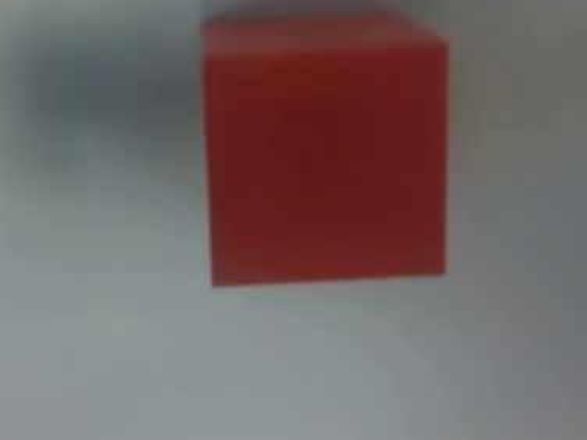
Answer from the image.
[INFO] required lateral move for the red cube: right
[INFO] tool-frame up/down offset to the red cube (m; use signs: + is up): 0.016
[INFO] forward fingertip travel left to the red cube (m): 0.048
